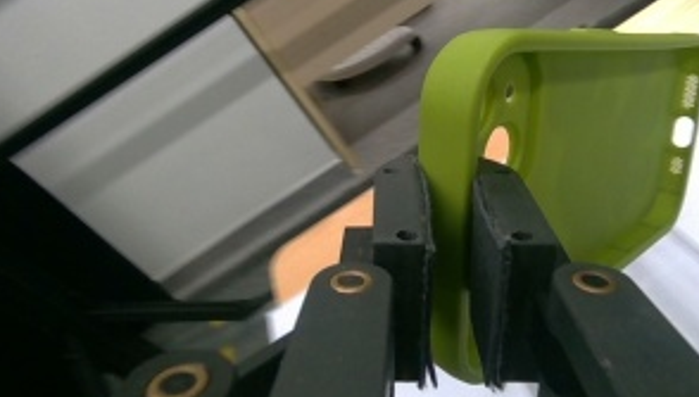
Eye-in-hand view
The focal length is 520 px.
Question: Find the depth of point <410, 115>.
(a) 1.69 m
(b) 1.20 m
Answer: (a)

Question: Let me know the depth of point <227, 279>.
(a) 0.97 m
(b) 1.63 m
Answer: (b)

Question: Let me check the distance from point <227, 279> to point <5, 267>.
(a) 0.61 m
(b) 2.48 m
(c) 1.23 m
(d) 0.30 m
Answer: (a)

